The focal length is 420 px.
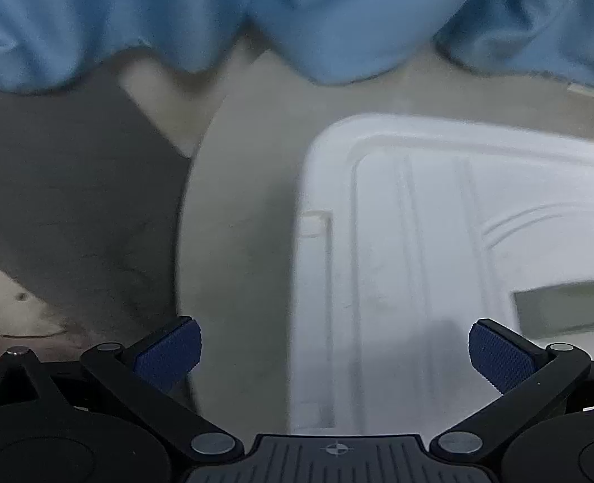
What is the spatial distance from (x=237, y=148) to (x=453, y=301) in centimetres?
36.1

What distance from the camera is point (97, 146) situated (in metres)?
0.619

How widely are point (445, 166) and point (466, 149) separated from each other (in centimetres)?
2.2

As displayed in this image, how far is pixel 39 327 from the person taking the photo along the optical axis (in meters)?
0.707

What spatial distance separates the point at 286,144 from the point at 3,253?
0.380 meters

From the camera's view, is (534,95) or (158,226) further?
(158,226)

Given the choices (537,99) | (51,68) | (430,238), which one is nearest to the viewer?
(430,238)

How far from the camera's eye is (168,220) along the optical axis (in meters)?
0.772

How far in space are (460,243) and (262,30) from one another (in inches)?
21.57

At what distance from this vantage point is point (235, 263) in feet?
1.285

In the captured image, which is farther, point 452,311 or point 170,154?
point 170,154

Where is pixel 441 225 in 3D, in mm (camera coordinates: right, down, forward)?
(67, -7, 189)

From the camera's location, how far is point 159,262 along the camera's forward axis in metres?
0.717

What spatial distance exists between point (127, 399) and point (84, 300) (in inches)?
21.56

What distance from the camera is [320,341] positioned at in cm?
15.8

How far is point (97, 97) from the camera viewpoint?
24.56 inches

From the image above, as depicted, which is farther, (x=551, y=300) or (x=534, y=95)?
(x=534, y=95)

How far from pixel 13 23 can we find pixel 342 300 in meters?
0.592

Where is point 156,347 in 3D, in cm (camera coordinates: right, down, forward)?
(-3.9, 2.9, 10.9)

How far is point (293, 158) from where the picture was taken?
47.1 cm

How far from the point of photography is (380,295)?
16.9 centimetres

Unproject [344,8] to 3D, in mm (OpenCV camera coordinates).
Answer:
(57, -311, 502)

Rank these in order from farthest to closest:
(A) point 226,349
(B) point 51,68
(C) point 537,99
(C) point 537,99, (B) point 51,68, (A) point 226,349
